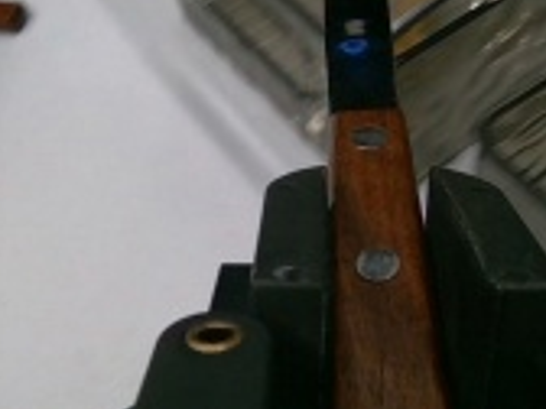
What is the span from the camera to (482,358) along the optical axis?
0.233 feet

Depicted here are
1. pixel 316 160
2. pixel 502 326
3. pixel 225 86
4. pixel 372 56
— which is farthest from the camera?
pixel 225 86

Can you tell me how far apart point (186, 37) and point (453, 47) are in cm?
15.3

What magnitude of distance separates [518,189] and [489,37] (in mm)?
70

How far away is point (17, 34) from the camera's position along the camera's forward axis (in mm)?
347

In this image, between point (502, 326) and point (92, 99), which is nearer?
point (502, 326)

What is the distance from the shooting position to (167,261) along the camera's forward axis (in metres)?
0.26

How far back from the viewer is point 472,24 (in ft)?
0.69

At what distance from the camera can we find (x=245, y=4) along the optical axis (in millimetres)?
272

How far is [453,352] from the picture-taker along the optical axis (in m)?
0.08

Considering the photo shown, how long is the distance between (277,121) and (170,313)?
0.09 m

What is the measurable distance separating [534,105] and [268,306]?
0.15m

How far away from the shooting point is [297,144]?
28.4 centimetres

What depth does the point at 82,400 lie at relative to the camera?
241 mm

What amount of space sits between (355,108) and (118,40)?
23.2 centimetres

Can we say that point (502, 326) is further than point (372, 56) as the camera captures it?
No

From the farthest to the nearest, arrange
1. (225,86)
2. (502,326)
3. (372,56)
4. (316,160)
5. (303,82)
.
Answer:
(225,86), (316,160), (303,82), (372,56), (502,326)

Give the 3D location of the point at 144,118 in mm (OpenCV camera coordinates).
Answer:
(-54, -37, 304)

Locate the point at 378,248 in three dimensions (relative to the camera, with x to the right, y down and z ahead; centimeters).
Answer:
(1.3, 0.5, 8.9)

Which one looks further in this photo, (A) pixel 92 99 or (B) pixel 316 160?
(A) pixel 92 99

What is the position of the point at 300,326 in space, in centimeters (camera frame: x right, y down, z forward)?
(0.3, 1.2, 7.0)

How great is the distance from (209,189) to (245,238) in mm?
27

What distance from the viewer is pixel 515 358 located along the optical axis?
0.07m
